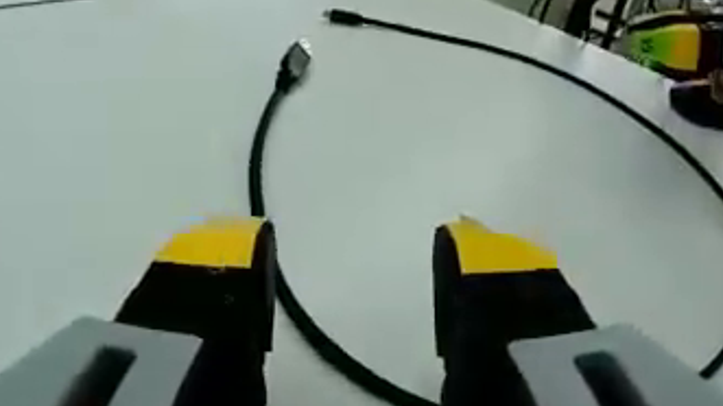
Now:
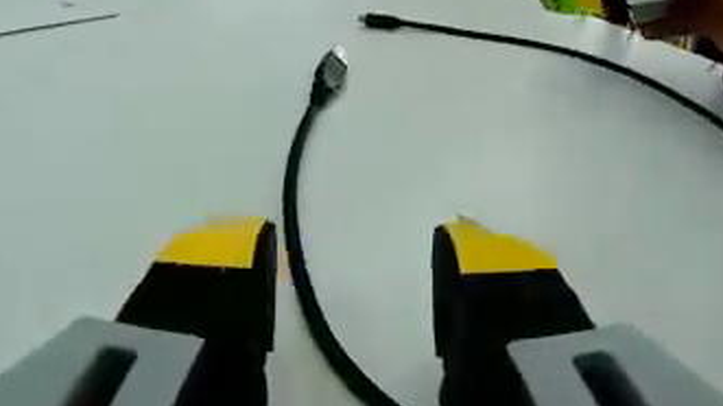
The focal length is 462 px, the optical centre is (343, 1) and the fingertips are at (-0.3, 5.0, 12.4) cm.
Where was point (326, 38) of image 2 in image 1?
[292, 30]
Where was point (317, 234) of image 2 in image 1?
[281, 211]
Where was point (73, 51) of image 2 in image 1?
[54, 30]
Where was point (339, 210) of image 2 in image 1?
[307, 195]
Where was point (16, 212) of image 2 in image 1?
[6, 181]
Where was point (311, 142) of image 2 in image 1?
[275, 126]
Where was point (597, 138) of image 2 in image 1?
[544, 140]
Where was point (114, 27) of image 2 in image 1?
[93, 8]
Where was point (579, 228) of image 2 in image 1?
[541, 224]
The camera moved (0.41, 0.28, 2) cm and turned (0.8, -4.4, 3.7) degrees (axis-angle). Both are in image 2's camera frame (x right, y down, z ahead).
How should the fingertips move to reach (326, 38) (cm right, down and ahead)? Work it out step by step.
Match in image 1: (292, 30)
Lens distortion: small
With the camera's turn undone = (292, 30) rotated by (-0.8, 4.4, -3.7) degrees = (330, 38)
Disparity in x = 330 - 326 = 4 px, too small to triangulate
Estimated depth: about 35.4 cm
Right of the camera = (x - centre x) * depth / focal length = (326 - 343) * 35.4 / 462 = -1.3 cm
Down from the camera = (y - centre y) * depth / focal length = (38 - 1) * 35.4 / 462 = 2.8 cm
Offset = (right, down, depth) - fingertips = (-1.3, 2.8, 35.4) - (-0.3, 5.0, 12.4) = (-1.0, -2.2, 23.0) cm
Between the fingers? no
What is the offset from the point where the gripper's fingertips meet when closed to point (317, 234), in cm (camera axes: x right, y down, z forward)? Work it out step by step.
Match in image 1: (281, 211)
Lens distortion: too large to triangulate
Estimated depth: about 16.3 cm
Right of the camera: about -1.0 cm
Down from the camera: about 9.1 cm
Offset = (right, down, depth) - fingertips = (-1.0, 9.1, 16.3) - (-0.3, 5.0, 12.4) = (-0.7, 4.1, 3.9) cm
Between the fingers? no
